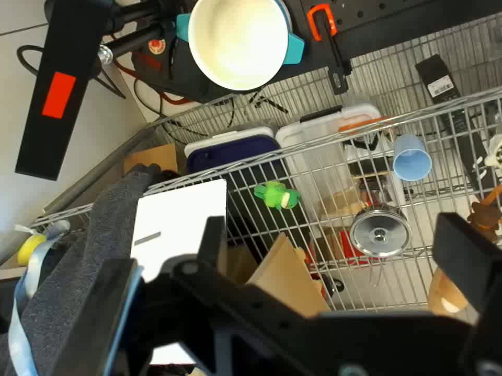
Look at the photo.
The span of the lid near (380, 231) from edge to edge is 10.1 cm.
The segment joining the lid near (380, 231) and the green plush toy near (280, 197) has a length of 17.8 cm.
